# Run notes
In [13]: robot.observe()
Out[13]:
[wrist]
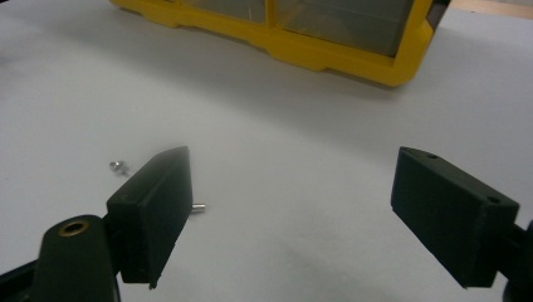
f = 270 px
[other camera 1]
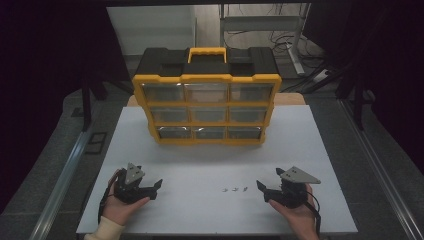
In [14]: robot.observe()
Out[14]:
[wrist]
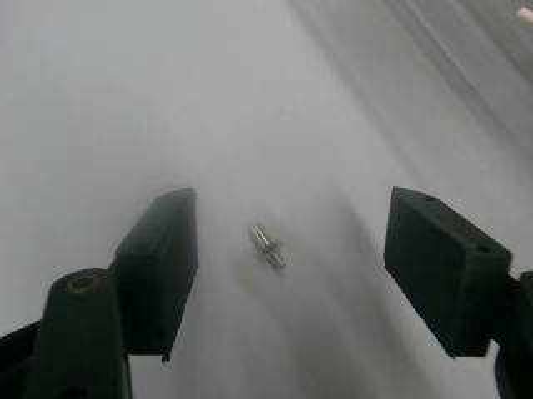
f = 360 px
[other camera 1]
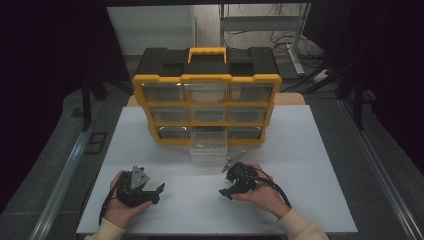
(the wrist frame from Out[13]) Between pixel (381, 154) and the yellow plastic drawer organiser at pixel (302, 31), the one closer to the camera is pixel (381, 154).
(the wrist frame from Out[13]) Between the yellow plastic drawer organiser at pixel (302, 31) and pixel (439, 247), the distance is 0.22 m.
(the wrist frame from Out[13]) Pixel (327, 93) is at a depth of 0.23 m.
